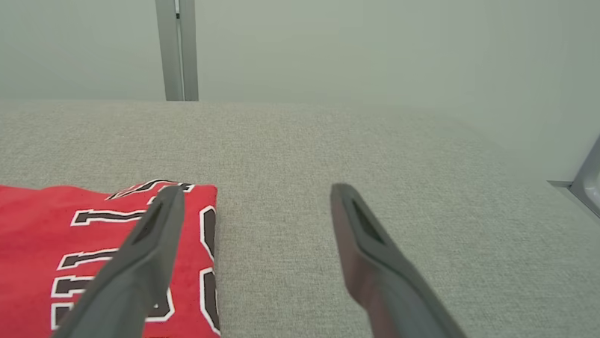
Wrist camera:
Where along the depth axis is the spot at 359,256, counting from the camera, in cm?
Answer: 9 centimetres
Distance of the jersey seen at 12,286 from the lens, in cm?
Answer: 17 centimetres
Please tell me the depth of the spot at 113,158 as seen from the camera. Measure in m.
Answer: 0.33 metres
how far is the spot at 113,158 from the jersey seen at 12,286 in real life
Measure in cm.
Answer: 17 centimetres
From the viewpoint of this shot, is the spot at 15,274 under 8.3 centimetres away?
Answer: No
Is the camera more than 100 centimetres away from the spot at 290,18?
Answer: No
